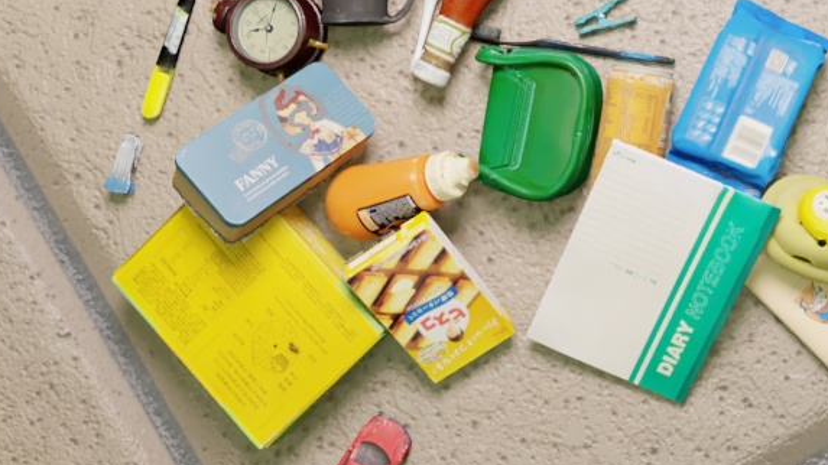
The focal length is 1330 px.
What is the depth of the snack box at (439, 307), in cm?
114.7
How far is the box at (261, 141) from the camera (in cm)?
113.9
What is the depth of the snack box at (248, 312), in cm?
118.6
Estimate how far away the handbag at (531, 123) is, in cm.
114.8
